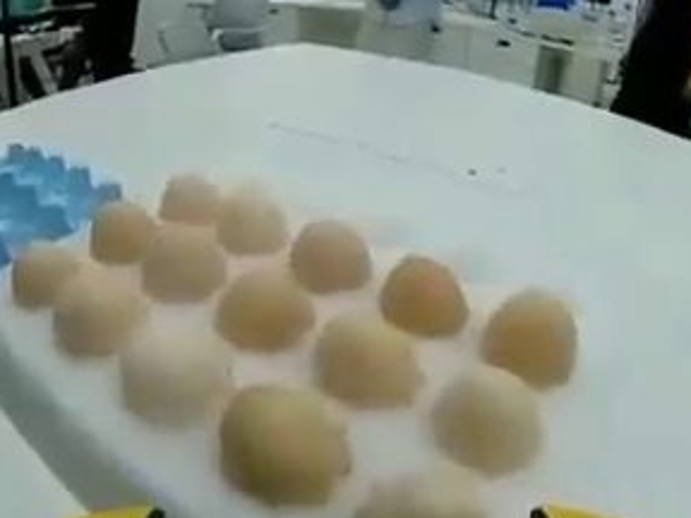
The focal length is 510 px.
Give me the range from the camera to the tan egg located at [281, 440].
roughly 14.8 cm
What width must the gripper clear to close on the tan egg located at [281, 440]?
roughly 4.0 cm
